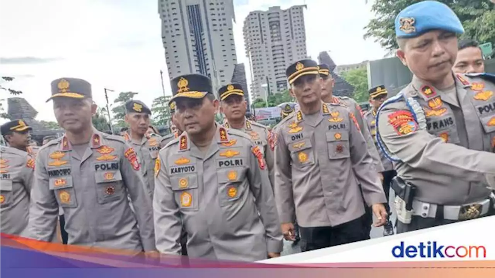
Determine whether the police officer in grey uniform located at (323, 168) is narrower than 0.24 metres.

No.

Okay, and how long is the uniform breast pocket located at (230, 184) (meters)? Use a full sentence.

Based on the photo, the length of the uniform breast pocket located at (230, 184) is estimated at 0.20 metres.

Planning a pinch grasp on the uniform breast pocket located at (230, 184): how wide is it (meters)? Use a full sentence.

The estimated width of the uniform breast pocket located at (230, 184) is 0.14 metres.

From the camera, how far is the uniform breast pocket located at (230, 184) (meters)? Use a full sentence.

Relative to the camera, the uniform breast pocket located at (230, 184) sits at a depth of 2.56 metres.

